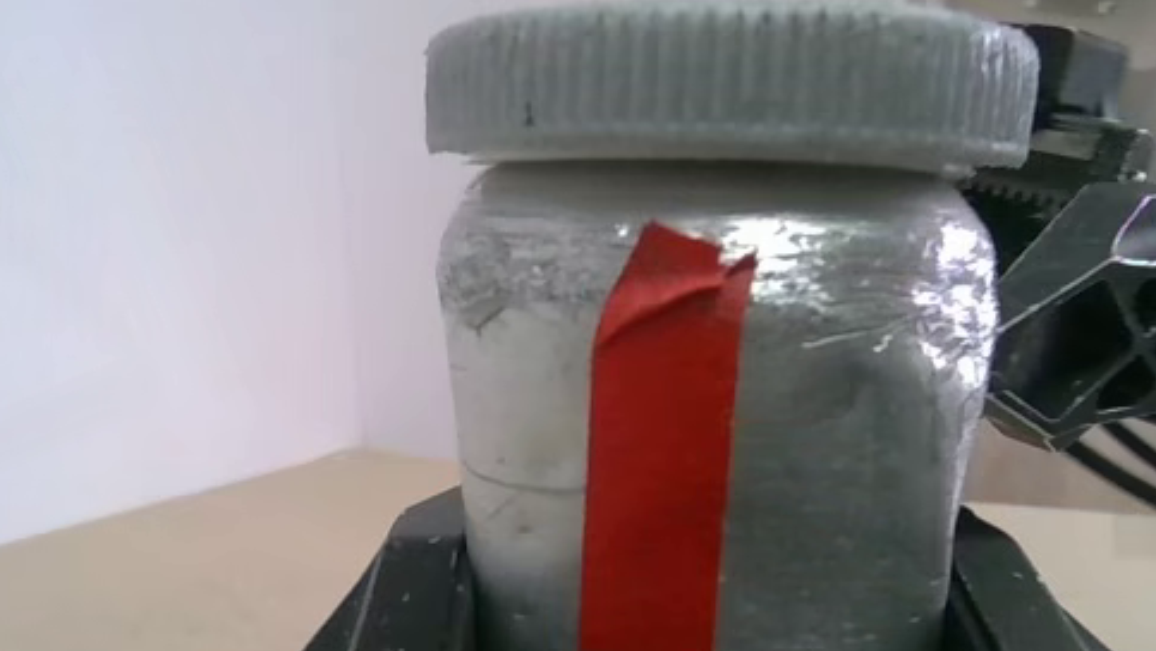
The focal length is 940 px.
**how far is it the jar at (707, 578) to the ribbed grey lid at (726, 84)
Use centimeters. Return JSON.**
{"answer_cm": 3.3}

